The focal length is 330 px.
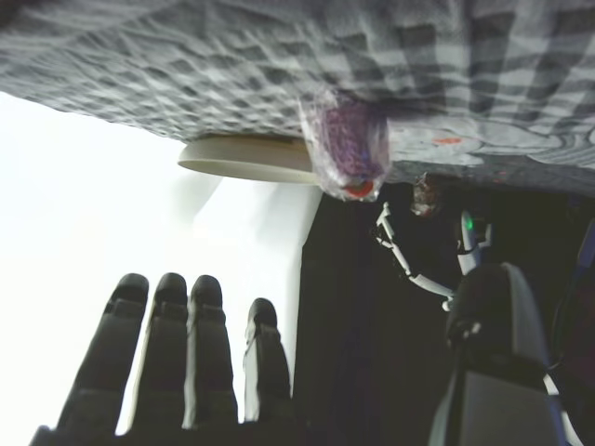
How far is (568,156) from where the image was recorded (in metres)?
0.153

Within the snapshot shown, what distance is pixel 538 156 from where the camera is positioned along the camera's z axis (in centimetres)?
15.9

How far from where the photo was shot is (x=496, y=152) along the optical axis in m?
0.166

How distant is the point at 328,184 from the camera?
0.135m
